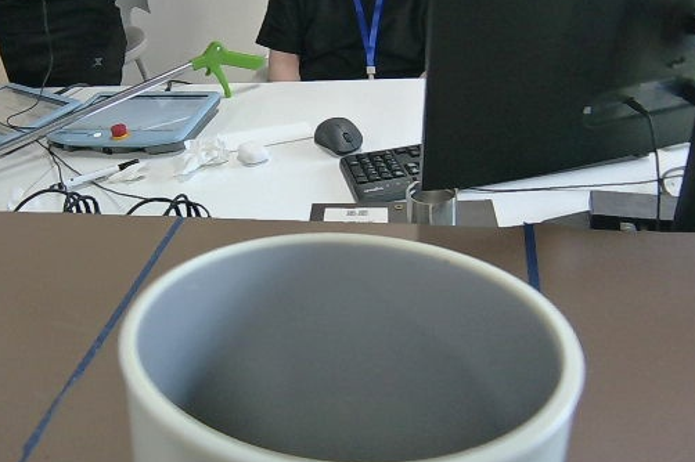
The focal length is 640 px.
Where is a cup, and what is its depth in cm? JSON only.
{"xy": [330, 383], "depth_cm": 14.0}
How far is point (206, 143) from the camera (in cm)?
117.5
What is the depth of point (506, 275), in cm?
12.3
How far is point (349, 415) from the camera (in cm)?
14.2
